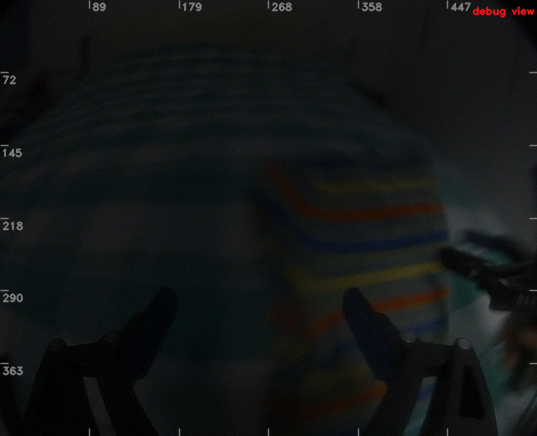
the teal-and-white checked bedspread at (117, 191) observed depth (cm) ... 26.7
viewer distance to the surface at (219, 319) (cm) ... 17.3
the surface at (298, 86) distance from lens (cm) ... 84.9
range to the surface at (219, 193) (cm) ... 28.2
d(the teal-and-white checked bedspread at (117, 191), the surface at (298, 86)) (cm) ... 86.5
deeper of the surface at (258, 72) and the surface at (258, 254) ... surface at (258, 72)
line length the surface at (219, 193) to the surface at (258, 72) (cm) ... 96.6
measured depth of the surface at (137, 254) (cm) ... 20.3
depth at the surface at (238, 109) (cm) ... 55.9
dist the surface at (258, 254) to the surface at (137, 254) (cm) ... 12.9
